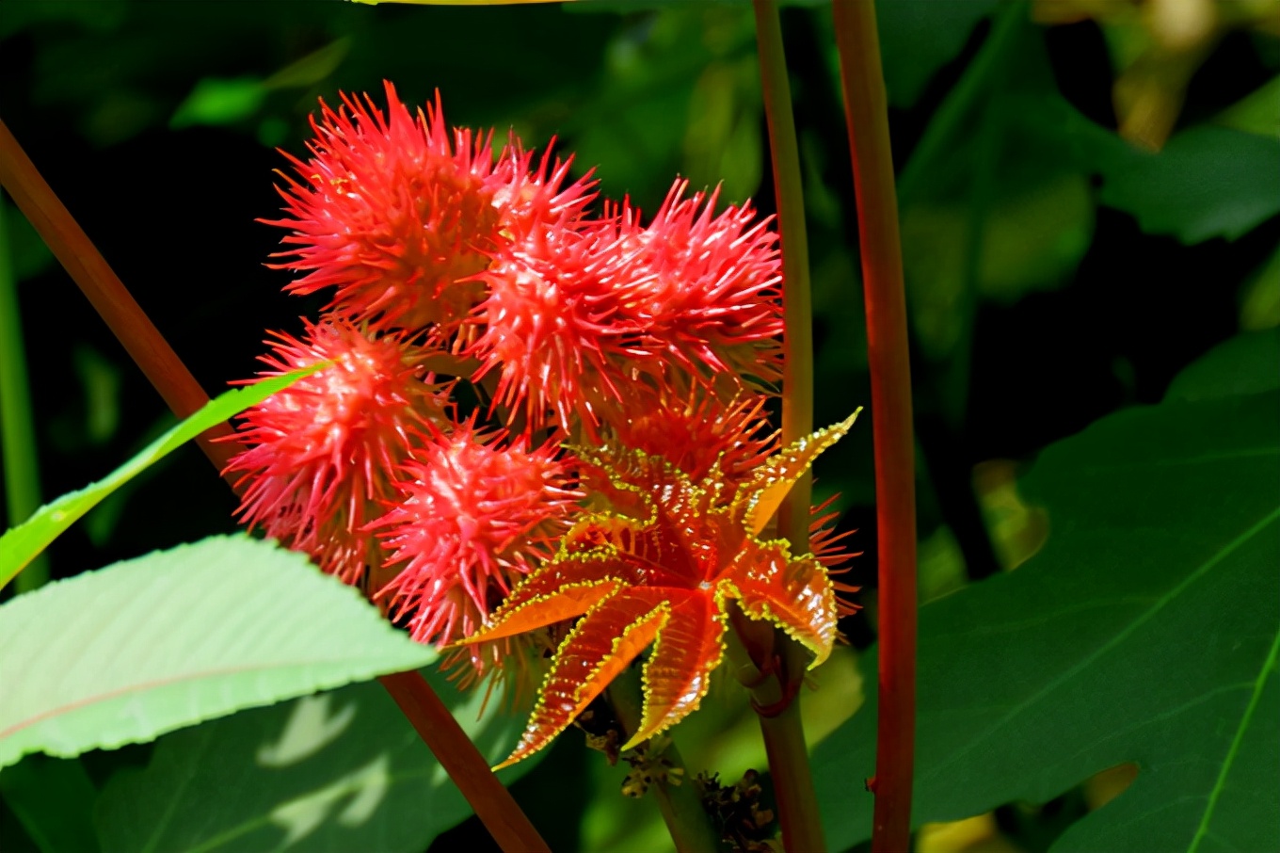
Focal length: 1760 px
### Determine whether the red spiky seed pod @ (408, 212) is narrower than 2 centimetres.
no

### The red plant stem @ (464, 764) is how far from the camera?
I'd say 22.9 centimetres.

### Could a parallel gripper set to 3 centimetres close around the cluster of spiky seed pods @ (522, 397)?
no

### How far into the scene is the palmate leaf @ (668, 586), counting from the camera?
Somewhere near 22.3 centimetres.

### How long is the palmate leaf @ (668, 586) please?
I'd put the palmate leaf @ (668, 586) at 6.1 centimetres.

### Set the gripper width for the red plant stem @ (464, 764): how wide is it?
Around 0.5 centimetres, I'd say.

